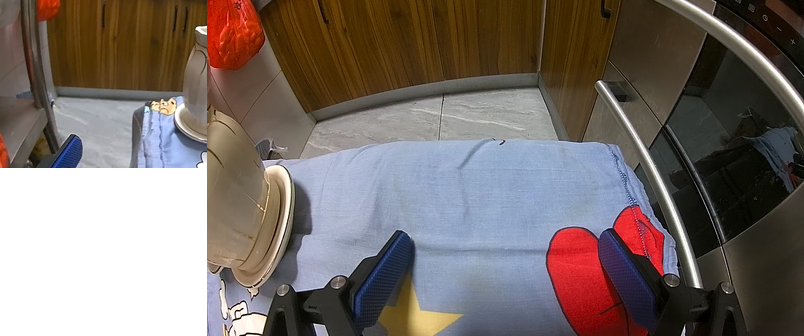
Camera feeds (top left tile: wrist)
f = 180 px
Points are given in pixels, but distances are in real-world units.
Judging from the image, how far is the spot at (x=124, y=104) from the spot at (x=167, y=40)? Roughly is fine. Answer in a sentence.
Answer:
The straight-line distance between the spot at (x=124, y=104) and the spot at (x=167, y=40) is 51 cm.
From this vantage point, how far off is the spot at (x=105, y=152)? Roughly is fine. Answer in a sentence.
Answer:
The camera sees the spot at (x=105, y=152) at a depth of 87 cm.
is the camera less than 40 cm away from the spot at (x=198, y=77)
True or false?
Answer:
True.
